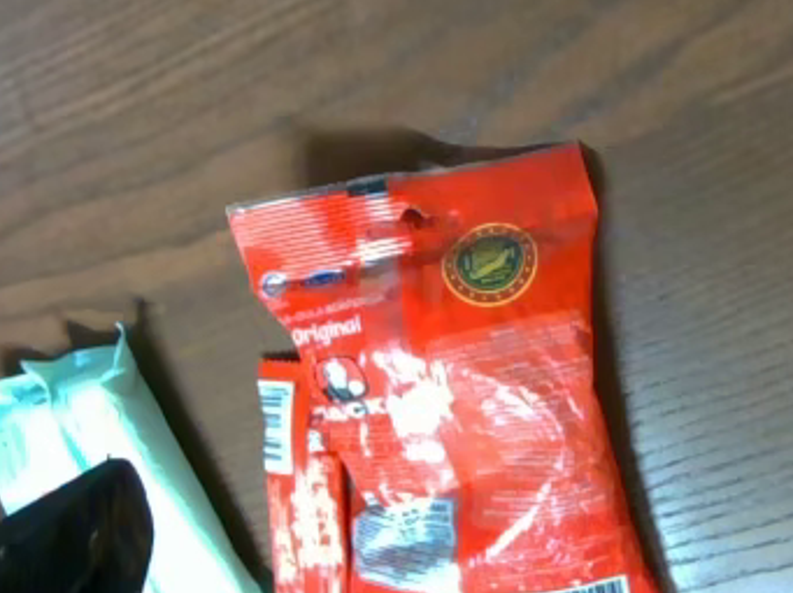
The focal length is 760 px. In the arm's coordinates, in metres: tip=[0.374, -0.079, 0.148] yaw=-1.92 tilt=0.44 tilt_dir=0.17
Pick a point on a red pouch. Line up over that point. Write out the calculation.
Red pouch: at (305, 470)
Going straight down, the gripper lands at: (618, 318)
Error right in the picture ≈ -0.109 m
Error up in the picture ≈ -0.059 m
Picture right, in the arm's axes = (cos(yaw), sin(yaw)) = (cos(-1.92), sin(-1.92)) = (-0.342, -0.940)
Picture up, in the arm's axes = (-sin(yaw), cos(yaw)) = (0.940, -0.342)
Move = error right · picture right + error up · picture up = -0.109 · (-0.342, -0.940) + (-0.059) · (0.940, -0.342) = (-0.018, 0.123) m
New position = tip + move = (0.374, -0.079) + (-0.018, 0.123) = (0.356, 0.044) m
Length of the move = √((-0.018)² + 0.123²) = 0.124 m
Lined up before moving (within 0.02 m)? 0.124 ≥ 0.02, so no
